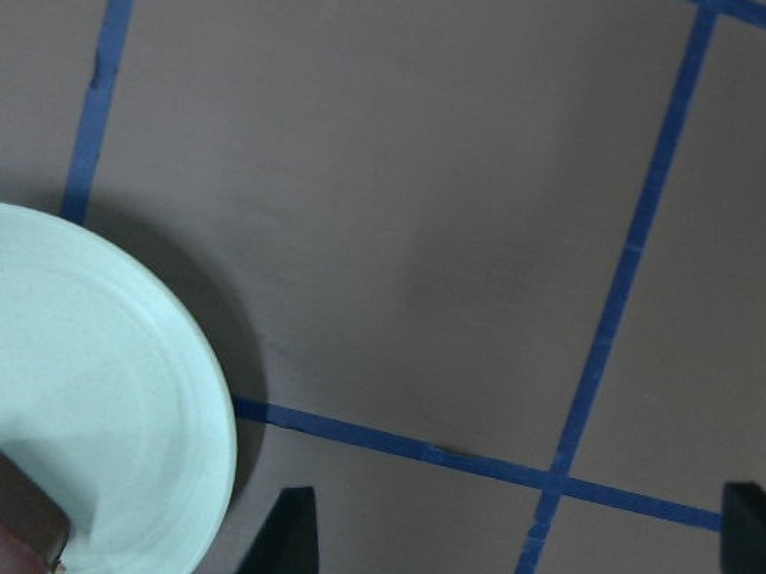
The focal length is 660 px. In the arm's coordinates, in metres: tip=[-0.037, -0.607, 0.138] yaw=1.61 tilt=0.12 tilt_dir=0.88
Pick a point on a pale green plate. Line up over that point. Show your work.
Pale green plate: at (116, 409)
Going straight down, the gripper lands at: (462, 333)
Offset right in the image ≈ -0.150 m
Offset up in the image ≈ -0.027 m
Image right, in the arm's axes = (cos(yaw), sin(yaw)) = (cos(1.61), sin(1.61)) = (-0.039, 0.999)
Image up, in the arm's axes = (-sin(yaw), cos(yaw)) = (-0.999, -0.039)
Move = offset right × image right + offset up × image up = -0.150 × (-0.039, 0.999) + (-0.027) × (-0.999, -0.039) = (0.033, -0.149) m
New position = tip + move = (-0.037, -0.607) + (0.033, -0.149) = (-0.004, -0.756) m
Length of the move = √(0.033² + (-0.149)²) = 0.153 m
Lined up before moving (within 0.02 m)? 0.153 ≥ 0.02, so no
